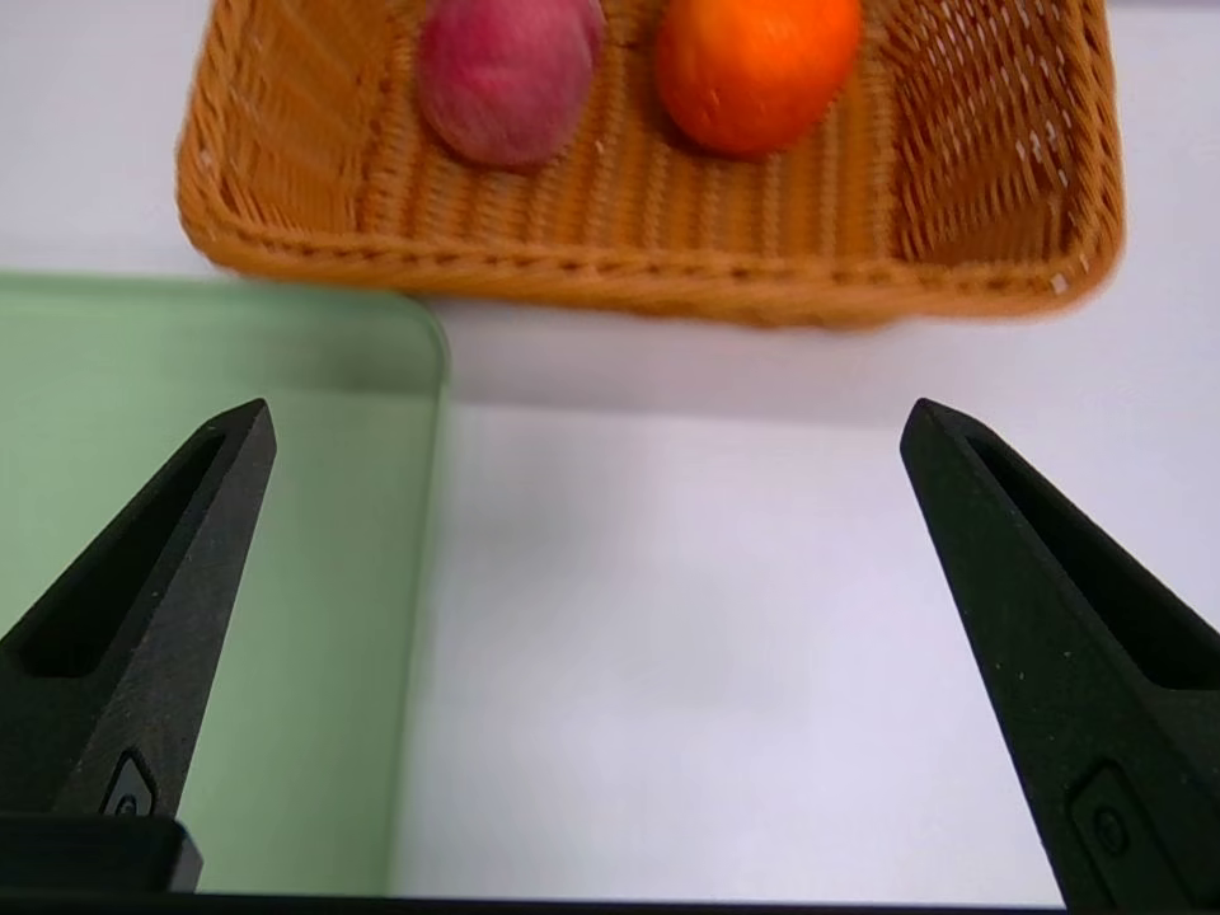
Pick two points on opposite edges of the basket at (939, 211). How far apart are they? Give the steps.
Real size ≈ 29.8 cm
Opposite edges: (178, 163), (1118, 163)
Size in pixels = 1118 − 178 = 940 px
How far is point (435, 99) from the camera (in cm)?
32.2
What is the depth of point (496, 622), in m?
0.312
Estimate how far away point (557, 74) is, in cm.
30.9
